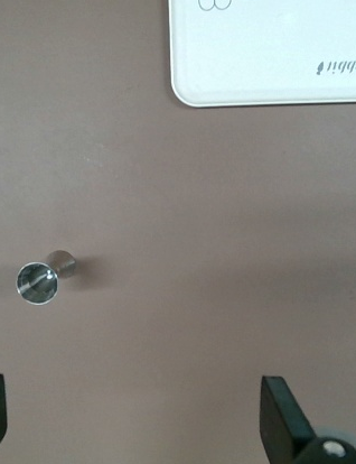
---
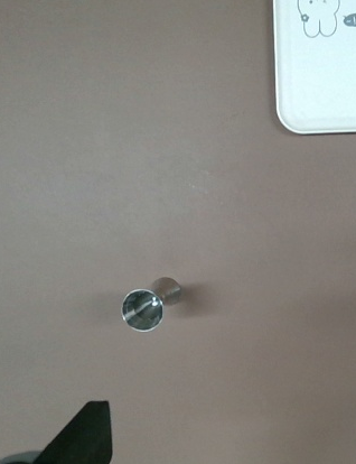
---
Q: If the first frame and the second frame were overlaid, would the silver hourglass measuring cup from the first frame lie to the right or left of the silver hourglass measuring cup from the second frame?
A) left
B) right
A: A
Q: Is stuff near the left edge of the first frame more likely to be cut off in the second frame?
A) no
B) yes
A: A
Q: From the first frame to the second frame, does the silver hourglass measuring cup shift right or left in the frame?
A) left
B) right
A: B
